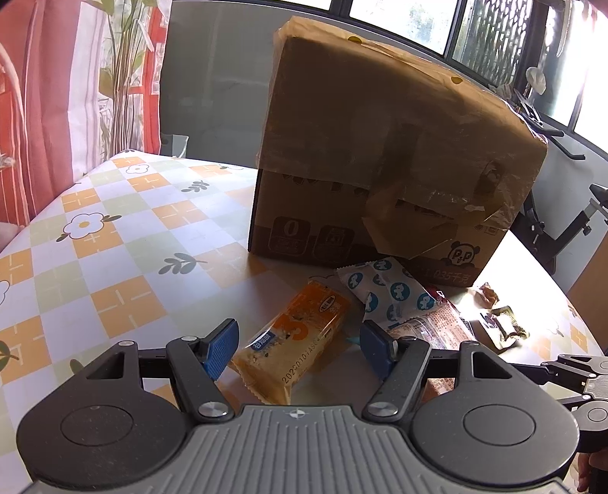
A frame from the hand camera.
Depth to the orange bar at column 293, row 343, please. (Unit: centimeters) Tell me briefly. Answer: Depth: 18.5 cm.
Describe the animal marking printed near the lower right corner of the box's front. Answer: A small dark panda-like face
Can you tell me whether the spot at column 117, row 306 or the spot at column 176, row 117 is closer to the camera? Tell me briefly. Answer: The closer one is the spot at column 117, row 306.
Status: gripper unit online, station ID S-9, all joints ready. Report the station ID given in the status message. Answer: The station ID is S-9.
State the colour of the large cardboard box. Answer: The large cardboard box is brown.
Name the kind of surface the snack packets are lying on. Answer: A table with a patterned tablecloth
Is the camera closer to the spot at column 475, row 305 than to the spot at column 443, row 215? Write 1 for yes and 0 for no. Answer: 0
